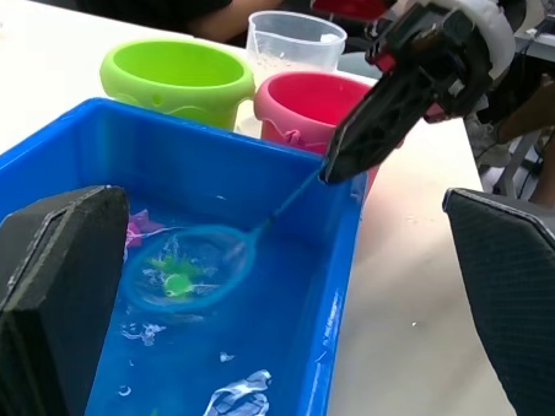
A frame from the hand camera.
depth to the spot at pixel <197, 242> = 30.1 cm
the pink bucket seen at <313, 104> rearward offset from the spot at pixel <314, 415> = 24.9 cm
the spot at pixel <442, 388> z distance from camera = 25.8 cm
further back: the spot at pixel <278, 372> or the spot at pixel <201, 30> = the spot at pixel <201, 30>
